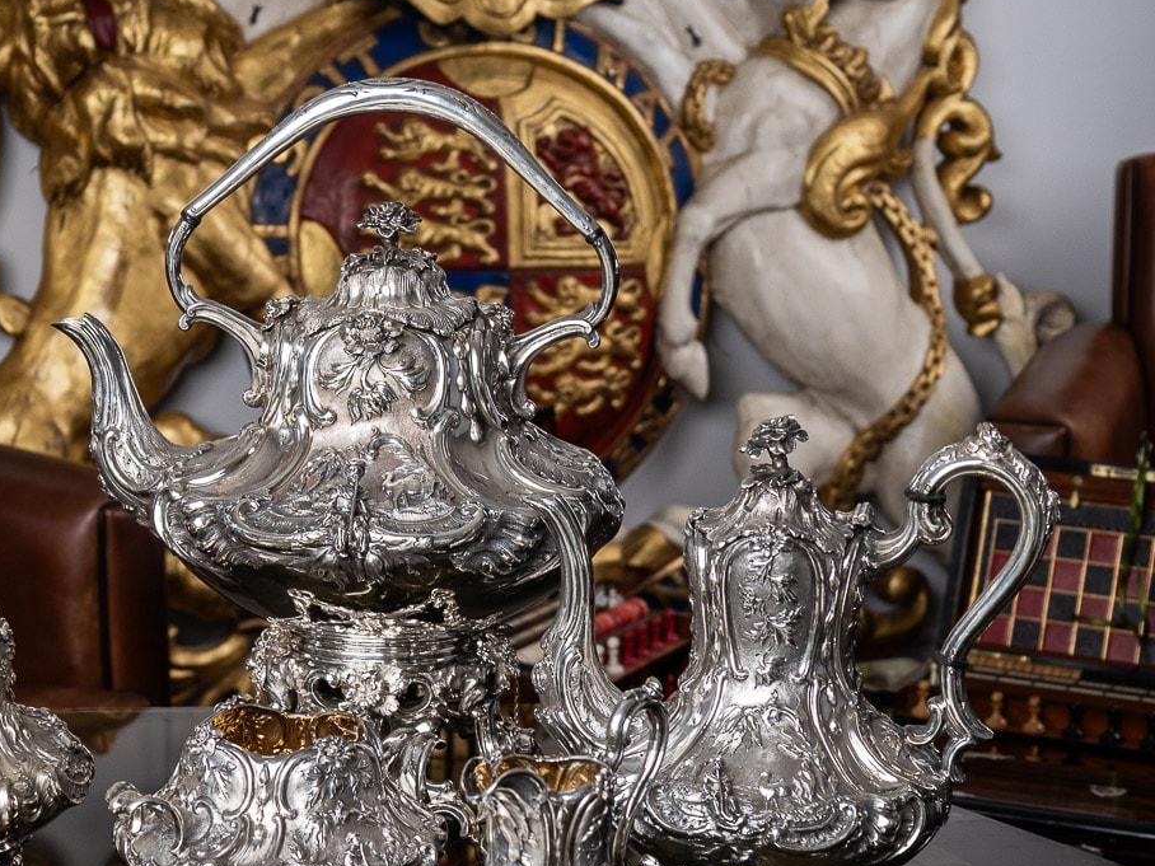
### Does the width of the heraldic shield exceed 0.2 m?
Yes.

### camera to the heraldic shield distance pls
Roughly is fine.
I'd estimate 3.2 m.

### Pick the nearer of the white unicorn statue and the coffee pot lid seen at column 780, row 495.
The coffee pot lid is nearer.

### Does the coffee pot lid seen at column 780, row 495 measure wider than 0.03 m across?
Yes.

